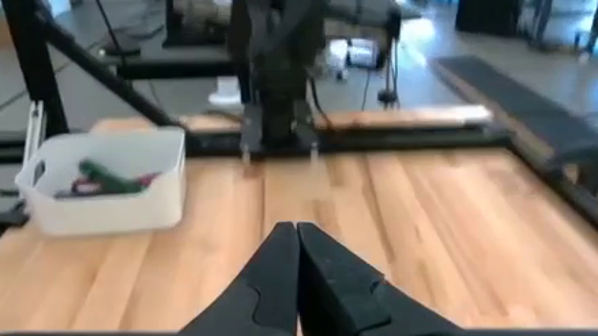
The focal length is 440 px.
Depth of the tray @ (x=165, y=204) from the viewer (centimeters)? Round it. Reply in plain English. About 52 cm.
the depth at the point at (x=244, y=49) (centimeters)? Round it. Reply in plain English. 34 cm, roughly.
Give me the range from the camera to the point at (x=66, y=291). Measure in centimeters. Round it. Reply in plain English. 45 cm, roughly.
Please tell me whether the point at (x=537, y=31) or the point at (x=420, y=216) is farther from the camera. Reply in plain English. The point at (x=537, y=31), I'd say.
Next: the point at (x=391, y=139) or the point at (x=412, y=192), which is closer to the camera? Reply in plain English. Looks like the point at (x=412, y=192).
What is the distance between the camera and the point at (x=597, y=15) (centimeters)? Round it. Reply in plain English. Maybe 398 cm.
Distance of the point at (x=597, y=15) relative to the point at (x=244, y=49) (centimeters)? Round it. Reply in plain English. Roughly 462 cm in a straight line.
